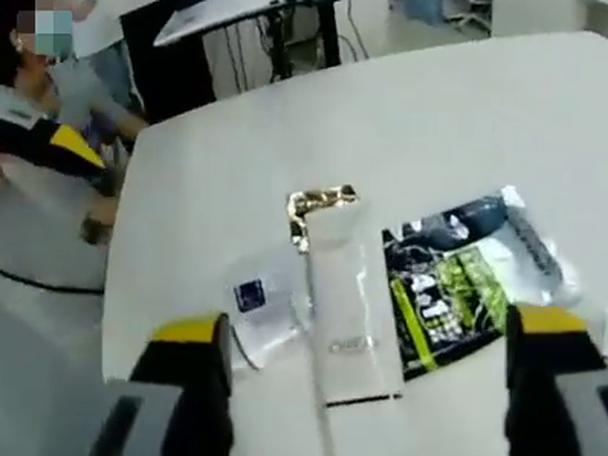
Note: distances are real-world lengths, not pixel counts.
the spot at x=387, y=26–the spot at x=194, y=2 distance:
1.685 m
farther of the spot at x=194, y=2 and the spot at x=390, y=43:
The spot at x=390, y=43
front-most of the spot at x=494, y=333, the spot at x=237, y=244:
The spot at x=494, y=333
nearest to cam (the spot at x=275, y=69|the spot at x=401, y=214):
The spot at x=401, y=214
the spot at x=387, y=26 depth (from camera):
1.789 m
